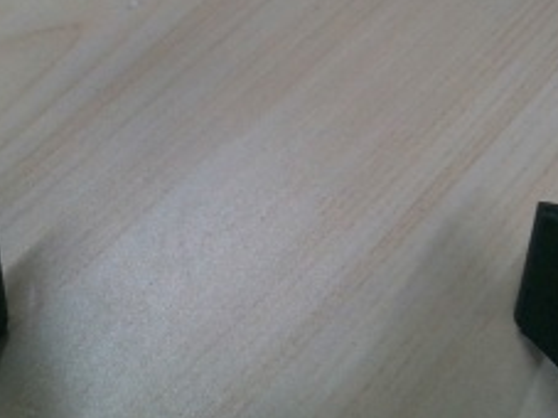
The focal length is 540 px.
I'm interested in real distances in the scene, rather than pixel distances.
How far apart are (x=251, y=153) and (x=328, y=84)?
0.032m

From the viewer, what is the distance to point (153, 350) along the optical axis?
120 mm

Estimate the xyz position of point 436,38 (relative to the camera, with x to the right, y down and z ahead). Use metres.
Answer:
(0.047, -0.052, 0.168)

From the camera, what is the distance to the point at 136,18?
0.165 m

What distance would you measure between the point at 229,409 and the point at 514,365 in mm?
64

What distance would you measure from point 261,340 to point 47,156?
0.076 metres

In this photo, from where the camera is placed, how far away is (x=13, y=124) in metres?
0.144

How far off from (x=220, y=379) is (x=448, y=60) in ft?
0.371

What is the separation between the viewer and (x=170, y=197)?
137mm

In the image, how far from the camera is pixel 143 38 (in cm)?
16.1

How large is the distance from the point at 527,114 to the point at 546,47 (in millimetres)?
28

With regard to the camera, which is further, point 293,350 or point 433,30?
point 433,30

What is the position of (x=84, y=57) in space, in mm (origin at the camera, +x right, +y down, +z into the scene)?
(-60, -47, 157)

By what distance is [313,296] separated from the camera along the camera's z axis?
0.129 m

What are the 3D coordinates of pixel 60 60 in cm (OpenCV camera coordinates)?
(-6.8, -4.6, 15.6)

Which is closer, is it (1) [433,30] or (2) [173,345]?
(2) [173,345]

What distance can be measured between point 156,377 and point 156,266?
2.6 cm

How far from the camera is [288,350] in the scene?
12.3 centimetres

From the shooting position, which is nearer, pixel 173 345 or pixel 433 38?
pixel 173 345

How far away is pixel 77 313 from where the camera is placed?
0.122 meters

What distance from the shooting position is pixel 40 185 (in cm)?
13.6
